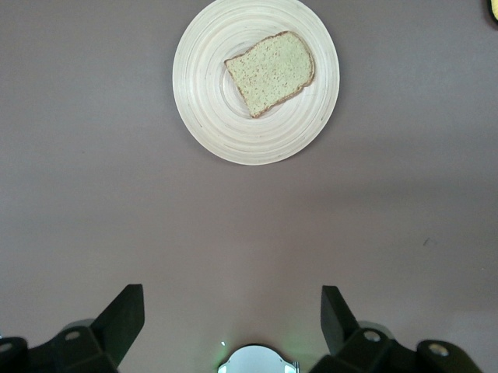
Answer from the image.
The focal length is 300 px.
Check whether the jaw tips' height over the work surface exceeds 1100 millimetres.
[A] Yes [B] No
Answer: B
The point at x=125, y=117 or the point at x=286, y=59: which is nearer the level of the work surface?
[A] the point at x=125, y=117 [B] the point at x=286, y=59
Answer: A
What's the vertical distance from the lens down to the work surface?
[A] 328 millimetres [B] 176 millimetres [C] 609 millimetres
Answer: C
